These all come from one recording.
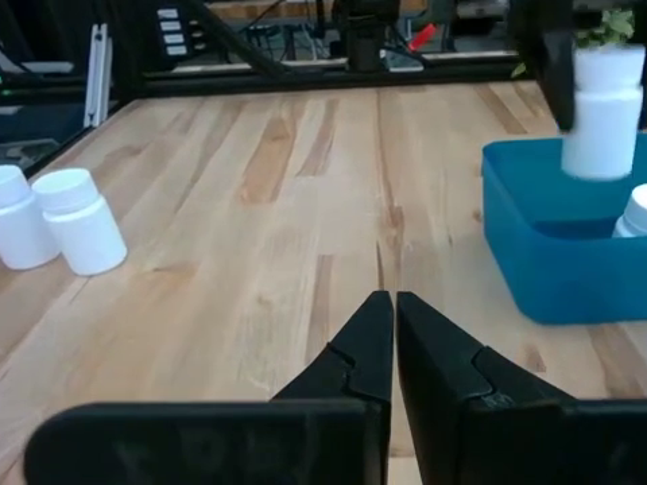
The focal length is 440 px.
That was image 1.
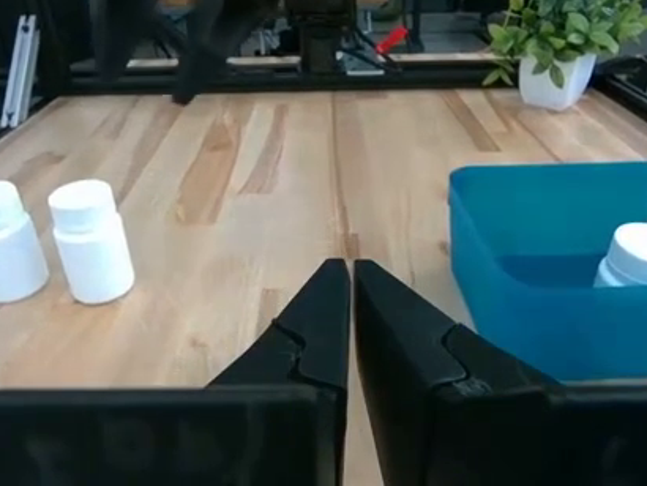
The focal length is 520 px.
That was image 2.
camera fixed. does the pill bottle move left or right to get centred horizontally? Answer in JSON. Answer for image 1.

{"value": "left"}

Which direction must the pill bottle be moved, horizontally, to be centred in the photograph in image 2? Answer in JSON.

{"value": "right"}

